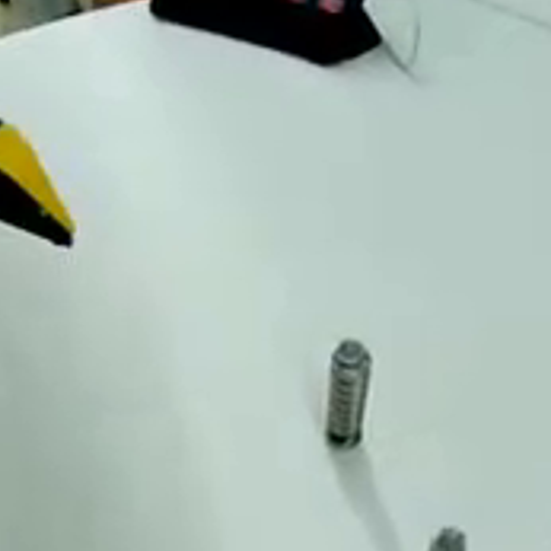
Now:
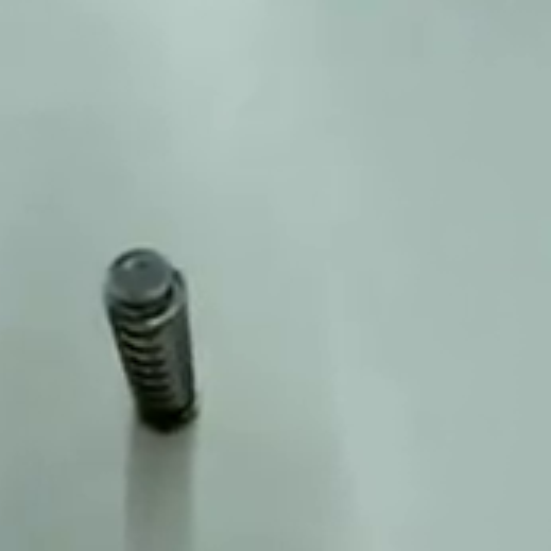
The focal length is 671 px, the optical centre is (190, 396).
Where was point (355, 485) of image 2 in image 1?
[454, 447]
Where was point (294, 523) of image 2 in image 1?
[429, 474]
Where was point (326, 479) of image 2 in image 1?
[438, 447]
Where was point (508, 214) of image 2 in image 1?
[490, 281]
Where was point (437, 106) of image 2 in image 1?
[429, 224]
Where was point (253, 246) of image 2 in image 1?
[353, 334]
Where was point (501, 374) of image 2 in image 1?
[513, 371]
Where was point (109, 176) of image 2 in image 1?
[249, 309]
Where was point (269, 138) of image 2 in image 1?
[337, 268]
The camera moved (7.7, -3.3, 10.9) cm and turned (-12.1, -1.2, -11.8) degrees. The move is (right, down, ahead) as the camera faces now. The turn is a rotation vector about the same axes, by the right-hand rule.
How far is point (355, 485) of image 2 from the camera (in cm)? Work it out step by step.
Match in image 1: (454, 447)
Lens distortion: too large to triangulate
Depth by eye ~ 15.7 cm
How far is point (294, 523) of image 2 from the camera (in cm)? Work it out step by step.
Match in image 1: (429, 474)
Lens distortion: too large to triangulate
Depth by eye ~ 15.4 cm
